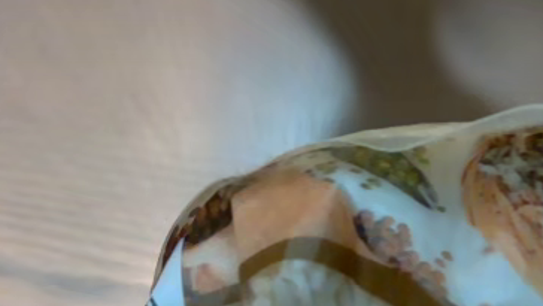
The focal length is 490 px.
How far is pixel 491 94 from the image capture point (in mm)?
178

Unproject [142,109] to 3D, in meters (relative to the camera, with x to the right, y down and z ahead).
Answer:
(-0.055, -0.018, 0.210)

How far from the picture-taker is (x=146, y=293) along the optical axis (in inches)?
9.44

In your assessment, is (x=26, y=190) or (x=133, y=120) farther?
(x=26, y=190)

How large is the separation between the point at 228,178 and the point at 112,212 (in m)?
0.061

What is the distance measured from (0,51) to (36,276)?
0.113m

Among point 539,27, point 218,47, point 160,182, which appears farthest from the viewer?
point 160,182

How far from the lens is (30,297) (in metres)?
0.257

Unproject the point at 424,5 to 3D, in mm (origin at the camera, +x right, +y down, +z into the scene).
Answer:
(55, -53, 173)

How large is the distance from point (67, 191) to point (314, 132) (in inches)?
4.76

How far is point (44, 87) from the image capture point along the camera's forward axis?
216 millimetres

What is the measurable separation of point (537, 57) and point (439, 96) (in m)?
0.037

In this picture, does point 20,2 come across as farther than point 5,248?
No

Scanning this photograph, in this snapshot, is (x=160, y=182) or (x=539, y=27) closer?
(x=539, y=27)

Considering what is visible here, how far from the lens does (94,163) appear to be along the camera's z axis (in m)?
0.223

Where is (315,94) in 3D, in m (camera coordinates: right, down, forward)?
(0.018, -0.023, 0.192)

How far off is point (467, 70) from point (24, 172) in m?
0.201

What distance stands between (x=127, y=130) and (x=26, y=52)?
0.176 feet

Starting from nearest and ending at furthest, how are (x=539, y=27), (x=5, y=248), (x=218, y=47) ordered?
(x=539, y=27) < (x=218, y=47) < (x=5, y=248)

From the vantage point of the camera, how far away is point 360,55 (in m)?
0.184

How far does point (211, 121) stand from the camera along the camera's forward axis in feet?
0.672

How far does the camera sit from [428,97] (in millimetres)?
183

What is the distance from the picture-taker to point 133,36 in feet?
0.658
